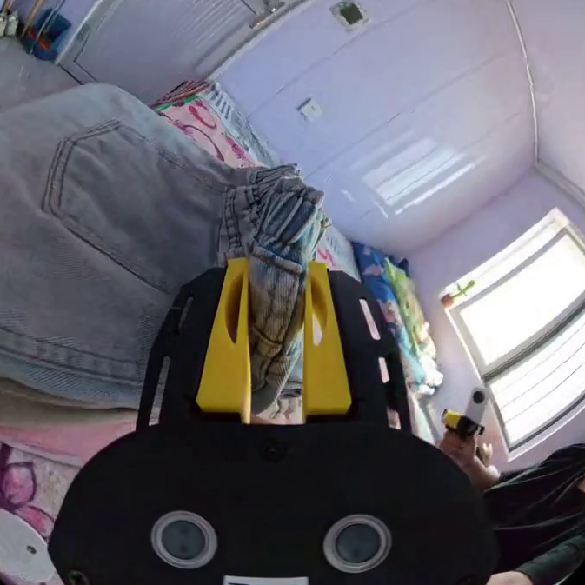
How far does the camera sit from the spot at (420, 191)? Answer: 160.2 cm
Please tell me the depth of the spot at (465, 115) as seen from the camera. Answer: 113.0 cm
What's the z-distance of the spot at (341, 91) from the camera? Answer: 104.1 cm
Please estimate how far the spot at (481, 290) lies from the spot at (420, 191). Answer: 96.8 cm
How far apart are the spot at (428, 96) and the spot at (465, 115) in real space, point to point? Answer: 35.5 cm
